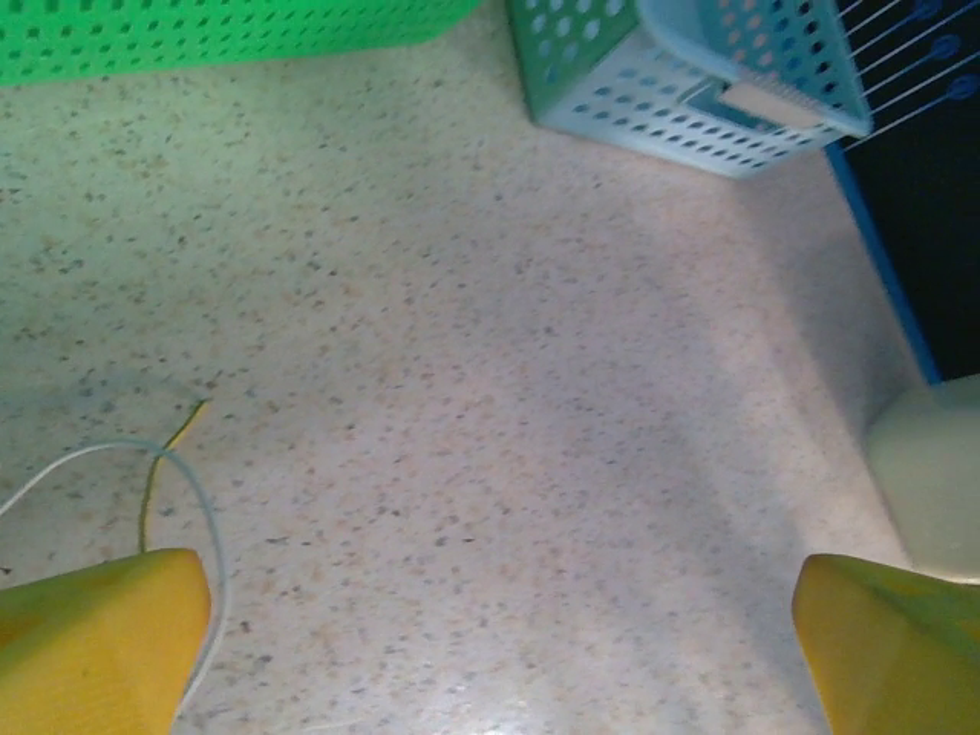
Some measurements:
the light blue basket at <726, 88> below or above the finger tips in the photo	Above
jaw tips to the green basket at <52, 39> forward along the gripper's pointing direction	0.108 meters
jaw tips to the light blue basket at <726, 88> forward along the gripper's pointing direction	0.242 meters
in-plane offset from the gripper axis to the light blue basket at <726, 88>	Right by 0.106 meters, then up by 0.063 meters
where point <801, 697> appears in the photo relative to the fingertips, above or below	Below
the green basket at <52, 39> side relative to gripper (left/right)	Left
